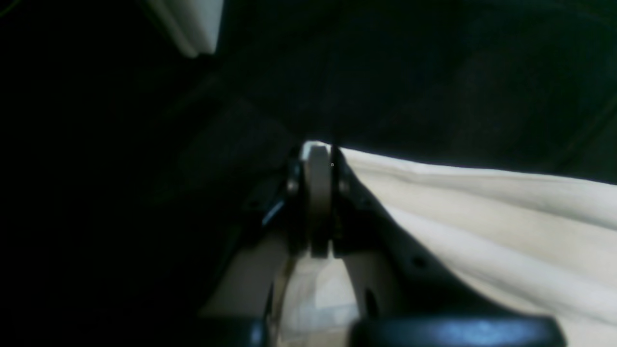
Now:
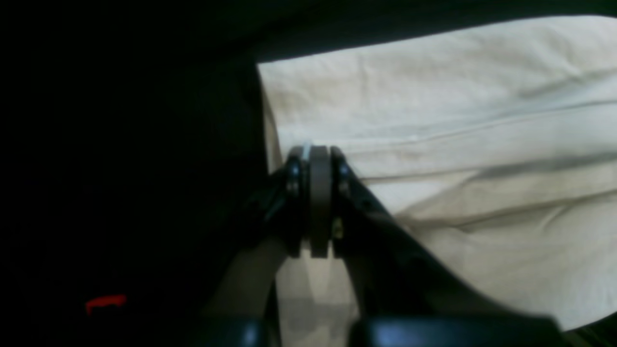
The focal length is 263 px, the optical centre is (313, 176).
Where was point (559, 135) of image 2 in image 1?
out of view
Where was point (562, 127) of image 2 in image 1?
out of view
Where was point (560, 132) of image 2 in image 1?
out of view
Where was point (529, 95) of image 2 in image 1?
out of view
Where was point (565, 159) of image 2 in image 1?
out of view
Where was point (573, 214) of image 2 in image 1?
out of view
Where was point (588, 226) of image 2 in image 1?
out of view
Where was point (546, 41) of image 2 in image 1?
out of view
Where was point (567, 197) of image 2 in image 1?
out of view
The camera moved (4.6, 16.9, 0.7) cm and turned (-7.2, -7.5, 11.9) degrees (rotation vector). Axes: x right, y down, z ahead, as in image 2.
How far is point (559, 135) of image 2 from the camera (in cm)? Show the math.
In image 1: out of view, so can't triangulate
Depth by eye ≈ 16.5 cm
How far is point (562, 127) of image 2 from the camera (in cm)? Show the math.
In image 1: out of view, so can't triangulate
Depth by eye ≈ 16.5 cm
